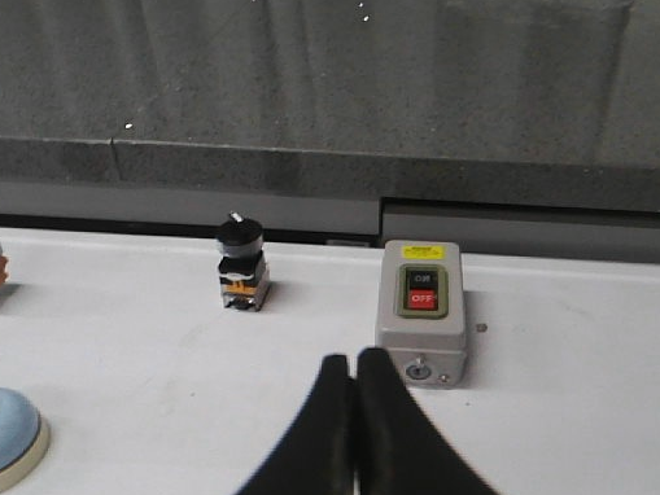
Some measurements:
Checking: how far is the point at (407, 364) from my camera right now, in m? 0.40 m.
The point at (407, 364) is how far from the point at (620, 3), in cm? 58 cm.
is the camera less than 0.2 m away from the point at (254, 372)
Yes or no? No.
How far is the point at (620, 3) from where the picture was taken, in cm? 74 cm.
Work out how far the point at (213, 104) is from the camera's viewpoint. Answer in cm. 55 cm.
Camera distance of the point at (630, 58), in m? 0.60 m.
